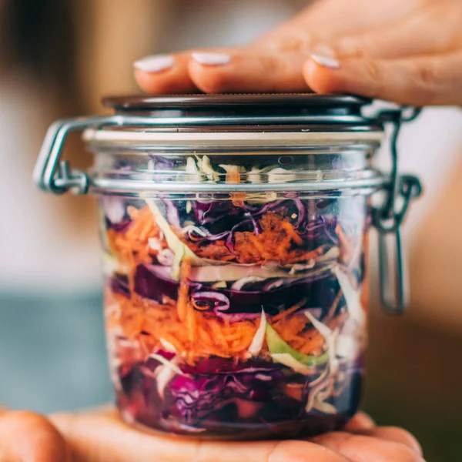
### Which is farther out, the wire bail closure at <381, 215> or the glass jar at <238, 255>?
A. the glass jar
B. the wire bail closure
B

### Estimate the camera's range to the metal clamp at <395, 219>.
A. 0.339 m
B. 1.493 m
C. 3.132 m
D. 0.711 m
A

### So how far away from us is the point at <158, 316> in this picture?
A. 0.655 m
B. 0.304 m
B

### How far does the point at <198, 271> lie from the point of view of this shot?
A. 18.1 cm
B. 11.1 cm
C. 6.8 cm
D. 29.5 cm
D

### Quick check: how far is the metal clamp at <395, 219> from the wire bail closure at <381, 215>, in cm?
0.5 cm

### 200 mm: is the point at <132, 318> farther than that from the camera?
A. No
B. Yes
B

